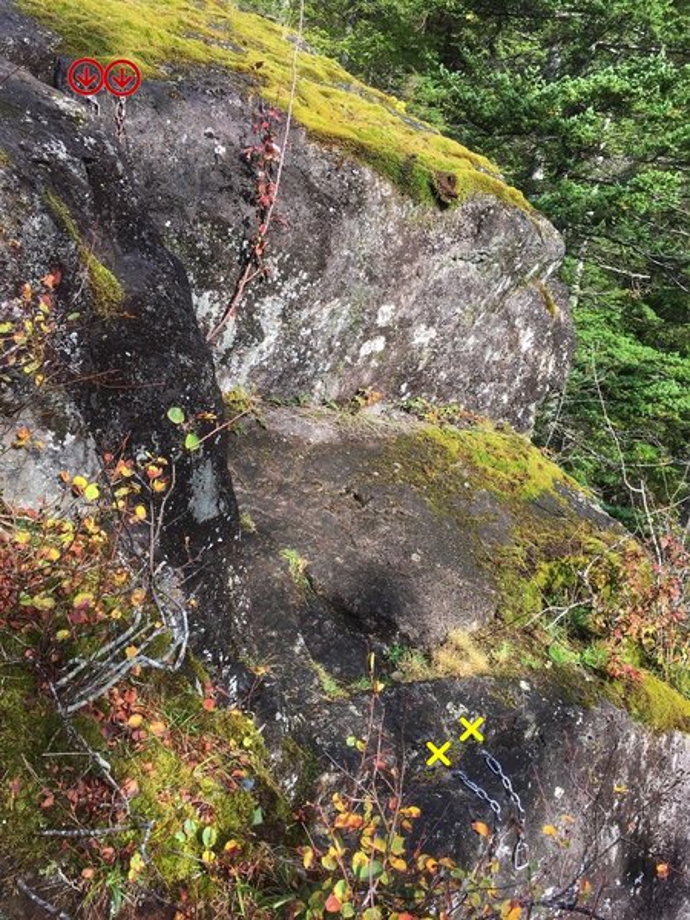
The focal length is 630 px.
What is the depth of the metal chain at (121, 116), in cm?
538.3
